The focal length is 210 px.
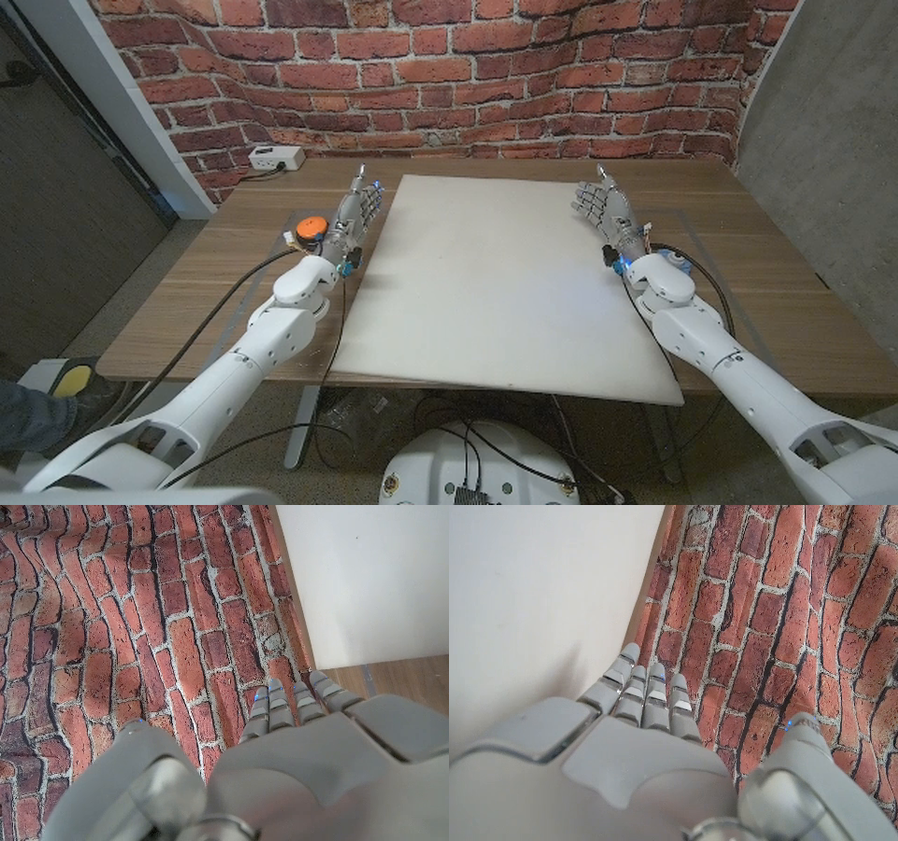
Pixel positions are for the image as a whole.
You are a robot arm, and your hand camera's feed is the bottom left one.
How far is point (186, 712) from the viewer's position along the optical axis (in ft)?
1.659

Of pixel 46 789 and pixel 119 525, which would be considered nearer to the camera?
pixel 46 789

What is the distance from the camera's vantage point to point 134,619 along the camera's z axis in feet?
1.899

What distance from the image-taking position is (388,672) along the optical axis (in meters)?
0.174

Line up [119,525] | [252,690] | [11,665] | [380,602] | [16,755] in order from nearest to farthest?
[380,602] → [252,690] → [16,755] → [11,665] → [119,525]

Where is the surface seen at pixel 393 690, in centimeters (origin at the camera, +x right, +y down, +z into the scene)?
(15.3, 1.4, 17.2)

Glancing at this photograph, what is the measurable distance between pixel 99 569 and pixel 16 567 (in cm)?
36.0

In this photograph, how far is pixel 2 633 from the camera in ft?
2.196

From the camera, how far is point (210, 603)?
1.736ft

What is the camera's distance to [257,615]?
20.13 inches

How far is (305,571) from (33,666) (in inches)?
27.73

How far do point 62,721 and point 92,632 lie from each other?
237mm

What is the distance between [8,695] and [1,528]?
552 mm

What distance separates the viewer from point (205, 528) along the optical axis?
61.9 cm

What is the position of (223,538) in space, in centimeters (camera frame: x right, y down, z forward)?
(0.2, -34.5, 59.5)

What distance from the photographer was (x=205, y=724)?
47.1cm
